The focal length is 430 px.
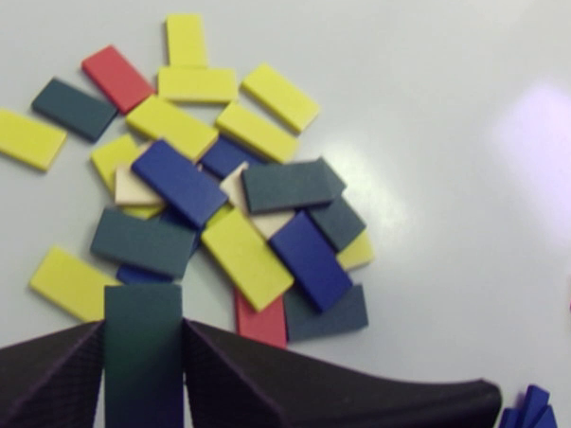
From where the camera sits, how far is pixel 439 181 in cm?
25.1

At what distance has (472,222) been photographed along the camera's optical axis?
0.820ft

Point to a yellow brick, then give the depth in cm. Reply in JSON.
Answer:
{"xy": [69, 282], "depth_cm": 16.5}

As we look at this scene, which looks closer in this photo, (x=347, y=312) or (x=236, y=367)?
(x=236, y=367)

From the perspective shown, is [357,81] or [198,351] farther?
[357,81]

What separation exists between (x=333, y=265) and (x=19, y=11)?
0.233 m

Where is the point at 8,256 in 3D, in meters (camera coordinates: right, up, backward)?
(-0.122, -0.020, -0.163)

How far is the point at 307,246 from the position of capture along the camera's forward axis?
194mm

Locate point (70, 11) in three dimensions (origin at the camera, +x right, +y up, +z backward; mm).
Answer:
(-121, 125, -216)

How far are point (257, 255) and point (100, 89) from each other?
11.8cm

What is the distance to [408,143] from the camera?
253mm

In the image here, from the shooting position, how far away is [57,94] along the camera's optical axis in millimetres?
191

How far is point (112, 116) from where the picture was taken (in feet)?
0.648

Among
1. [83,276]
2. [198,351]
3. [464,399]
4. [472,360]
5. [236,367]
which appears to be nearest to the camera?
[464,399]

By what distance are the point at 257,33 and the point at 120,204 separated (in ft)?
0.454

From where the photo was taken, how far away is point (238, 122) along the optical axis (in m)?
0.211

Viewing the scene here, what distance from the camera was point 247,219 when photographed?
0.194m

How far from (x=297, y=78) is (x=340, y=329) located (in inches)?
5.49
